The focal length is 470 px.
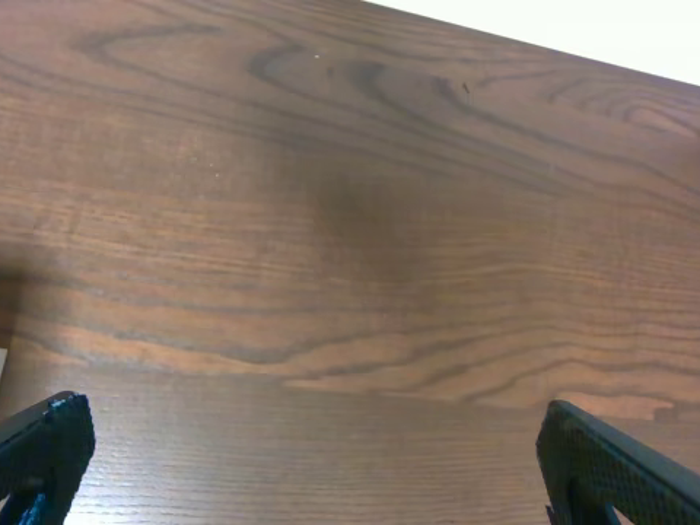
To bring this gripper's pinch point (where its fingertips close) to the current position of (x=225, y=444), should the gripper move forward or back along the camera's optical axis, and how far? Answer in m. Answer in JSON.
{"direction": "forward", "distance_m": 0.235}

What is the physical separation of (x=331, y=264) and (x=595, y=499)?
30.3cm

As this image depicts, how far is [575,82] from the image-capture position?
495 millimetres

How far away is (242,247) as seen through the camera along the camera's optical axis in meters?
0.362

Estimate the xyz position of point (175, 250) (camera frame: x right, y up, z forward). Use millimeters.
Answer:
(-132, 9, 348)

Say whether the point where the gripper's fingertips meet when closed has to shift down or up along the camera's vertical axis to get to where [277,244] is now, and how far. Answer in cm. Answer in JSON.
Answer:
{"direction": "up", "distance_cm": 4.9}

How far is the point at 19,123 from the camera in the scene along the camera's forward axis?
333 mm

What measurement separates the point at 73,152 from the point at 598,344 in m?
0.464

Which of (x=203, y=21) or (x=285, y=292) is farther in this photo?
(x=203, y=21)

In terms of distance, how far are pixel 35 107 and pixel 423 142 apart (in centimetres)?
31.8

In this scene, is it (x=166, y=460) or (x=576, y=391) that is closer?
(x=166, y=460)

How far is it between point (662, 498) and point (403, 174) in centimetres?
36.6

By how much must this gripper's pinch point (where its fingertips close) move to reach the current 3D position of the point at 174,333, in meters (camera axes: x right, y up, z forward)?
(-0.120, -0.017, 0.240)

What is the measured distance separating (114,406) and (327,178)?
237mm

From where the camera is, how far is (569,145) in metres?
0.474

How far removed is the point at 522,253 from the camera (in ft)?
1.419

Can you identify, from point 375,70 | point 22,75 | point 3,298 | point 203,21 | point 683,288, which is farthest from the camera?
point 683,288

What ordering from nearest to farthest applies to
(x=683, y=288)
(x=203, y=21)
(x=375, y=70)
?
(x=203, y=21) < (x=375, y=70) < (x=683, y=288)

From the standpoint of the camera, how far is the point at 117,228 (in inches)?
13.33

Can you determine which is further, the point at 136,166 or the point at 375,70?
the point at 375,70

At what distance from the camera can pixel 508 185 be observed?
1.457ft

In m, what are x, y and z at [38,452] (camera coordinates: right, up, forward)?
(-0.052, -0.032, 0.075)

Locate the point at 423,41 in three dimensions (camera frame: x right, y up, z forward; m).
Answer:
(0.069, 0.210, 0.453)

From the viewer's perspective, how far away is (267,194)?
377 mm

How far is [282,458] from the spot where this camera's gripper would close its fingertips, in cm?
26.9

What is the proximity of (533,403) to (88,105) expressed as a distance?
43.0cm

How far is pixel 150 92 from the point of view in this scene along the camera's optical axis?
0.367m
